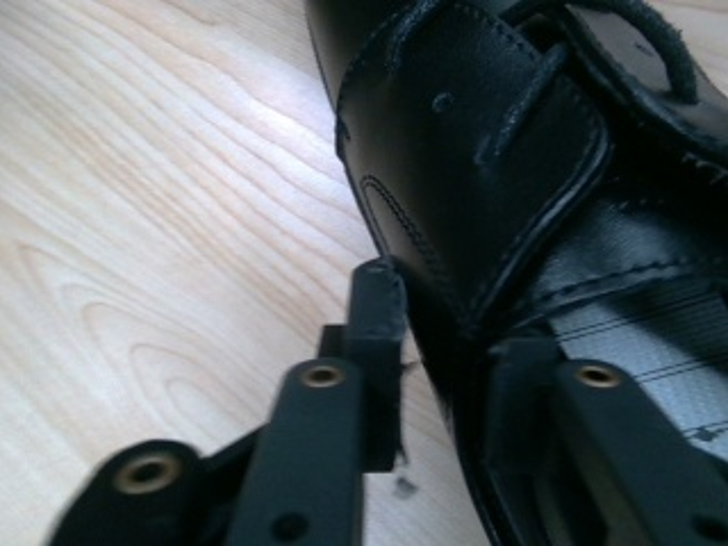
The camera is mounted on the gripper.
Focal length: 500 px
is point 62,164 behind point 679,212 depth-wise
yes

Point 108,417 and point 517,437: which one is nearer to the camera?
That would be point 517,437.

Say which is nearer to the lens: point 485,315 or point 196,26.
That's point 485,315.

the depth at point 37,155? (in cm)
It's roughly 23 centimeters from the lens.

